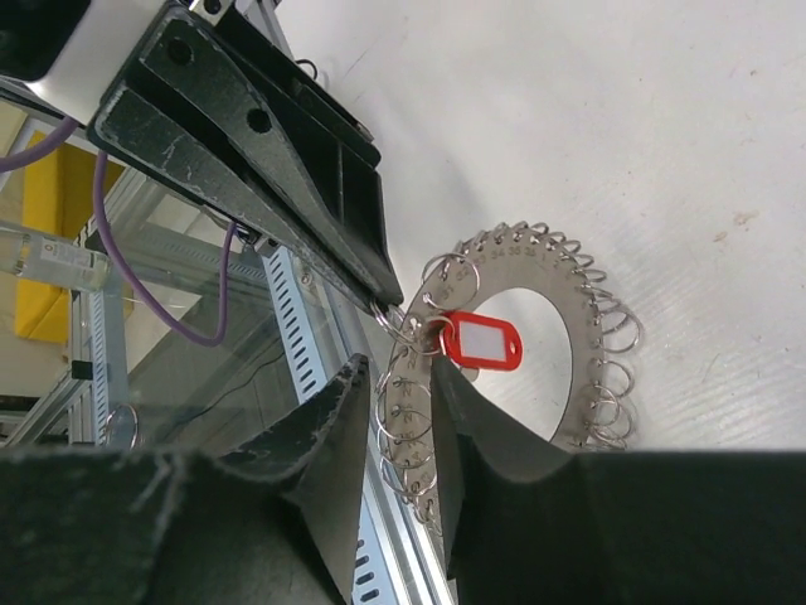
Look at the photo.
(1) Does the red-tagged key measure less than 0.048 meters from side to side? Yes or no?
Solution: yes
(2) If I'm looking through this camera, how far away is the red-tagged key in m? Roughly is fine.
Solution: roughly 0.19 meters
